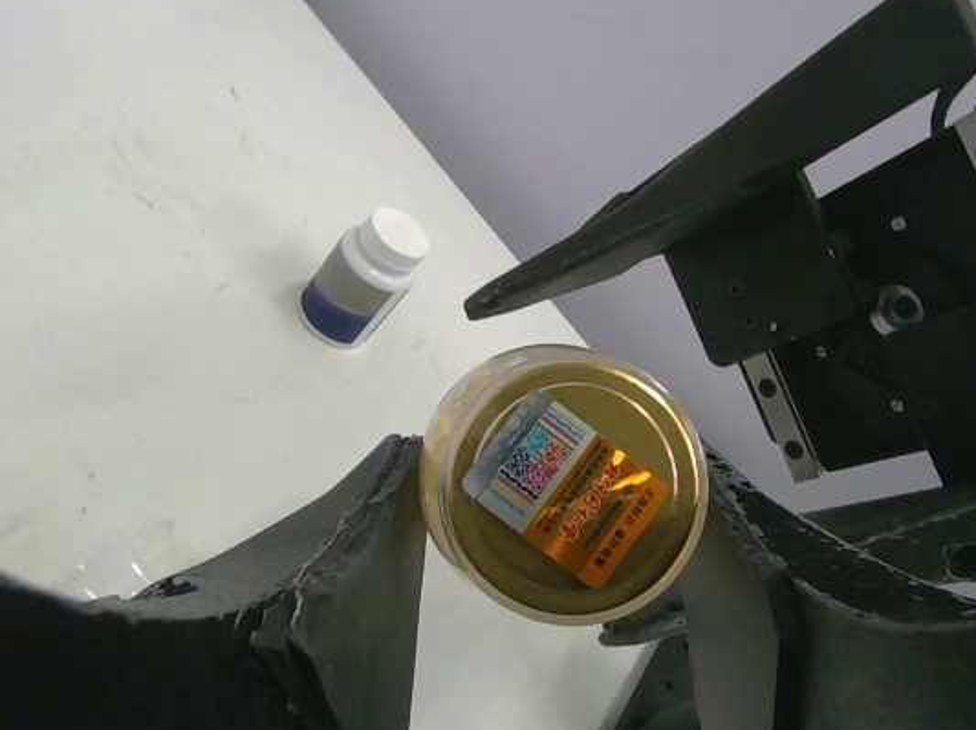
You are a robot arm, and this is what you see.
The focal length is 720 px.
The white cap lies at roughly 41.1 cm from the camera.
The vial at <363, 277> lies at roughly 41.4 cm from the camera.
The longest measurement of the vial at <363, 277> is around 9.4 cm.
A grasp on the white cap requires a jaw opening of about 3.7 cm.
